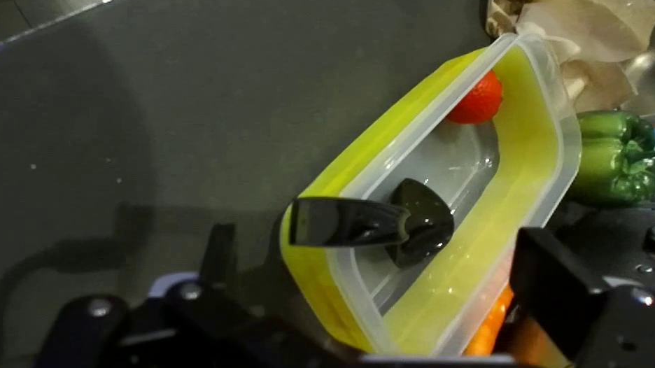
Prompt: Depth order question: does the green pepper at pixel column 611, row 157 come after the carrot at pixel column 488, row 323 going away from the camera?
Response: Yes

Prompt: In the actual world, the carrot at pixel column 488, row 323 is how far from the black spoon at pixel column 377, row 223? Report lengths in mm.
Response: 138

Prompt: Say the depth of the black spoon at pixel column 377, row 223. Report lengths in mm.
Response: 238

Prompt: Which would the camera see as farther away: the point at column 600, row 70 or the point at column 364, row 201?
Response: point at column 600, row 70

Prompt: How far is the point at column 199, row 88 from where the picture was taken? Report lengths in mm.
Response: 263

